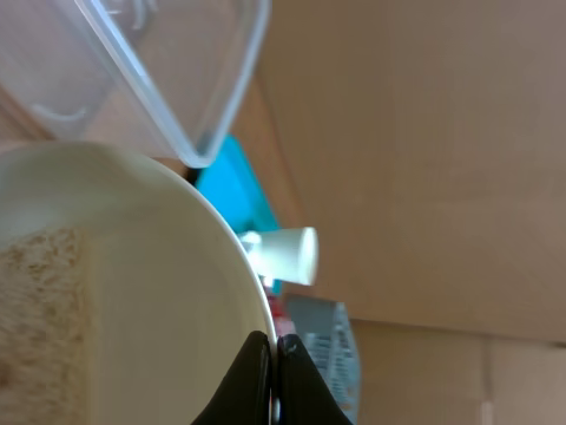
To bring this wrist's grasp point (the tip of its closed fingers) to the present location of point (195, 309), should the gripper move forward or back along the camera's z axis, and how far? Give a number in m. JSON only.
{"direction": "forward", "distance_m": 0.038}

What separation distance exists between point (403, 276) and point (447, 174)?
1.339 ft

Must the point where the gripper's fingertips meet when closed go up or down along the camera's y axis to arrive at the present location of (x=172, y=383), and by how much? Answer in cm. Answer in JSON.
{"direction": "down", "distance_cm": 2.6}

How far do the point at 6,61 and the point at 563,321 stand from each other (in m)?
1.264

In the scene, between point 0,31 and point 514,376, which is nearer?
point 0,31

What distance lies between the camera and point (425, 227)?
791 mm

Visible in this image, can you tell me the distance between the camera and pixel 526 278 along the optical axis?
2.872ft

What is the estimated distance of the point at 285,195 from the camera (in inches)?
27.56

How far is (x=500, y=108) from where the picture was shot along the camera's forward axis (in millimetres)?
527

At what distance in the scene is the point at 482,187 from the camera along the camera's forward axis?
25.92 inches

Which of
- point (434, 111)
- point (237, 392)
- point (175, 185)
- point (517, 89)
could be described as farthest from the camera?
point (434, 111)

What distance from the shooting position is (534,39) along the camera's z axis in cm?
44.6

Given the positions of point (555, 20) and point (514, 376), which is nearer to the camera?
point (555, 20)

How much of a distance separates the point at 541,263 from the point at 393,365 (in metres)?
0.571

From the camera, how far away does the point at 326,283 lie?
111.7cm

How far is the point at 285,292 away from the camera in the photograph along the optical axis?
725 mm

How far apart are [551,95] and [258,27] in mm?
419

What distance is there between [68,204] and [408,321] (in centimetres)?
124.9

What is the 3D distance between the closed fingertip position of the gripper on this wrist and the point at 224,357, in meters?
0.040

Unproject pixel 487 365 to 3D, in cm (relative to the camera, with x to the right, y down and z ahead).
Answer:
(61.7, 46.1, 116.3)

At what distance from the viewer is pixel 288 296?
0.726 meters

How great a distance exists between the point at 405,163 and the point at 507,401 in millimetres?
890

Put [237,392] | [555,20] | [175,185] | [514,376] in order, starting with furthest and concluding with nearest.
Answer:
1. [514,376]
2. [555,20]
3. [175,185]
4. [237,392]

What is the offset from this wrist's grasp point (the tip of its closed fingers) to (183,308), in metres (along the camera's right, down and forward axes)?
(-0.032, 0.000, 0.039)

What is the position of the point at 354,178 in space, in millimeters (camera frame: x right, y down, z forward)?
(130, -62, 709)

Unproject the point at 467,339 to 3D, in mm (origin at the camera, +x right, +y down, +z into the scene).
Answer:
(578, 398, 1209)
